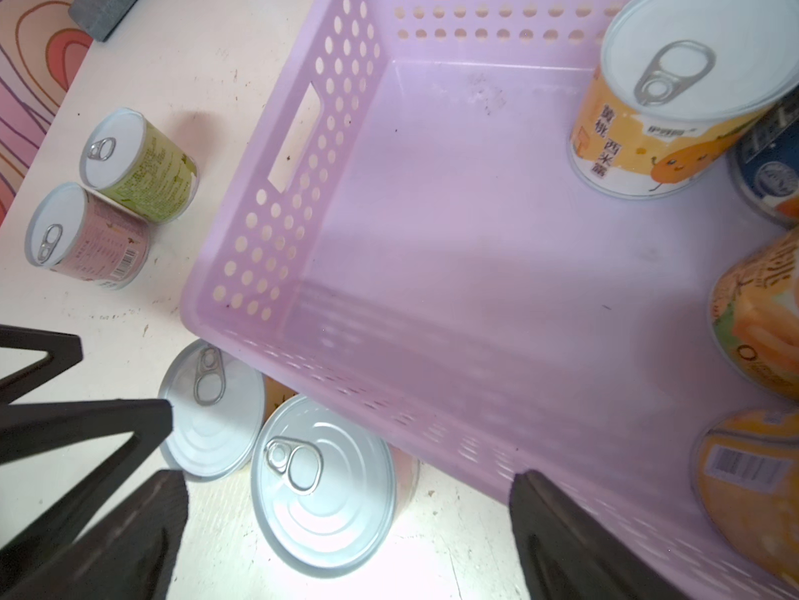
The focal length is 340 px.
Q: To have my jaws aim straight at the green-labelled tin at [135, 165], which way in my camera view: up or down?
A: up
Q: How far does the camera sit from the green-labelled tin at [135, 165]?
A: 28.2 centimetres
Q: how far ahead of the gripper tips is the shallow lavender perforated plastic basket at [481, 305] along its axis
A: 12.8 centimetres
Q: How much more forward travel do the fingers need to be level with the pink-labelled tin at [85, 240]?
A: 21.3 centimetres
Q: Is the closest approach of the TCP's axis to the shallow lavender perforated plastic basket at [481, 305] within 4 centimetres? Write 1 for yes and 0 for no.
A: 0
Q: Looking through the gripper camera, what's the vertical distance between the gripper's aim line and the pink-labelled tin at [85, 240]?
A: up: 0.1 centimetres
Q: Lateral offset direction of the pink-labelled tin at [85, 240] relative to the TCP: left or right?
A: left
